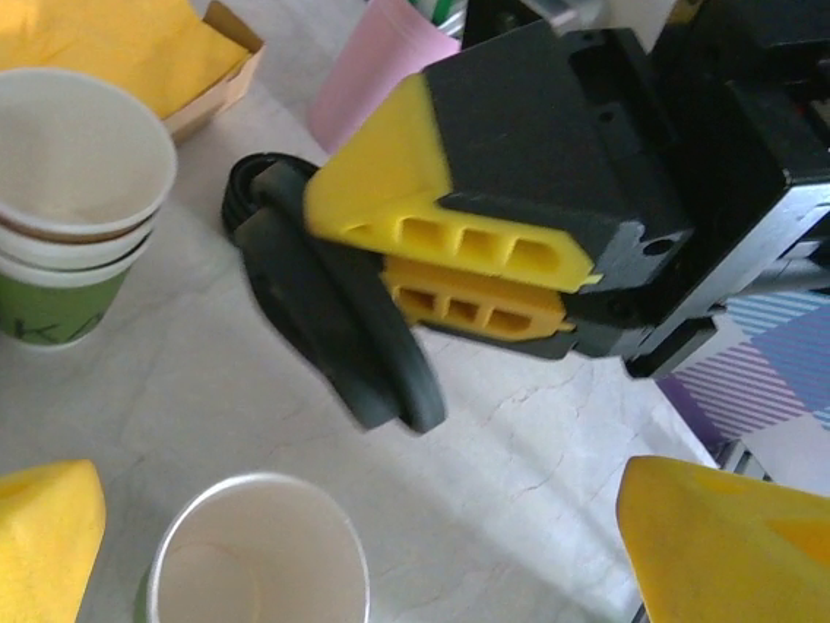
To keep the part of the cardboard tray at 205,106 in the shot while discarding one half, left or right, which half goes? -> Right.
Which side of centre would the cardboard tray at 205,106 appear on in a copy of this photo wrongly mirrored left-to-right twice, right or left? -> Left.
